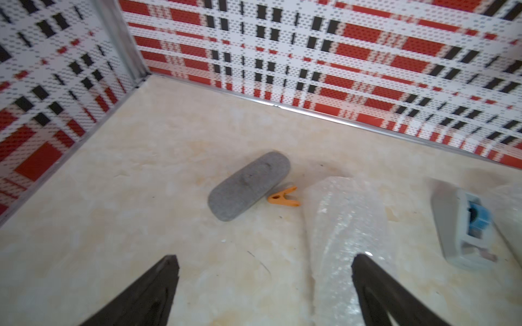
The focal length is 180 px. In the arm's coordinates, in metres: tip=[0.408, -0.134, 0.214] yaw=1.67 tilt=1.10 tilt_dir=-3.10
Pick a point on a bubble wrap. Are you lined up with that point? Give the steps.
Bubble wrap: at (345, 218)
Spot straight below the gripper: (248, 288)
Error right in the image ≈ 0.121 m
Error up in the image ≈ 0.069 m
Image right, in the arm's axes = (cos(yaw), sin(yaw)) = (cos(1.67), sin(1.67)) = (-0.099, 0.995)
Image up, in the arm's axes = (-sin(yaw), cos(yaw)) = (-0.995, -0.099)
Move = error right * image right + error up * image up = 0.121 * (-0.099, 0.995) + 0.069 * (-0.995, -0.099) = (-0.081, 0.114) m
New position = tip + move = (0.408, -0.134) + (-0.081, 0.114) = (0.327, -0.020) m
Distance to move = sqrt((-0.081)^2 + 0.114^2) = 0.140 m
Lined up (within 0.02 m)? 0.140 >= 0.02, so no
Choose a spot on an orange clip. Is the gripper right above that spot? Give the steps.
Orange clip: at (276, 198)
Spot straight below the gripper: (248, 288)
Error right in the image ≈ 0.045 m
Error up in the image ≈ 0.125 m
Image right, in the arm's axes = (cos(yaw), sin(yaw)) = (cos(1.67), sin(1.67)) = (-0.099, 0.995)
Image up, in the arm's axes = (-sin(yaw), cos(yaw)) = (-0.995, -0.099)
Move = error right * image right + error up * image up = 0.045 * (-0.099, 0.995) + 0.125 * (-0.995, -0.099) = (-0.129, 0.032) m
New position = tip + move = (0.408, -0.134) + (-0.129, 0.032) = (0.279, -0.102) m
Distance to move = sqrt((-0.129)^2 + 0.032^2) = 0.133 m
Lined up (within 0.02 m)? 0.133 >= 0.02, so no
